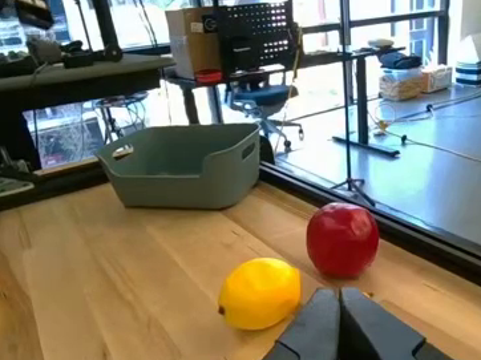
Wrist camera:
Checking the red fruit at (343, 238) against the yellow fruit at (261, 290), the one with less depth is the yellow fruit.
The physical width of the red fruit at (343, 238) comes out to 6.2 cm.
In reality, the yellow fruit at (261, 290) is 5.9 cm wide.
